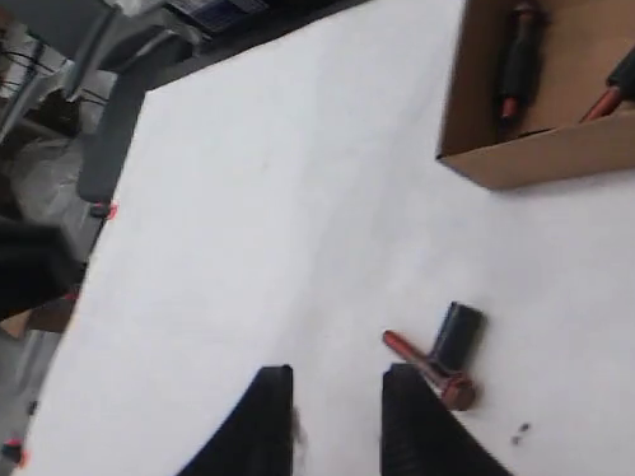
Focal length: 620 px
distance camera point (x=208, y=194)
Roughly is fine.
60 cm

Which is nearer to the camera, would you say: point (x=481, y=149) or point (x=372, y=385)?
Point (x=481, y=149)

Need to know how much deeper point (x=70, y=28) is than point (x=463, y=178). Roughly is fine.
123 cm

From this vantage point, how far off is point (x=26, y=143)? Roughly is fine.
248 cm

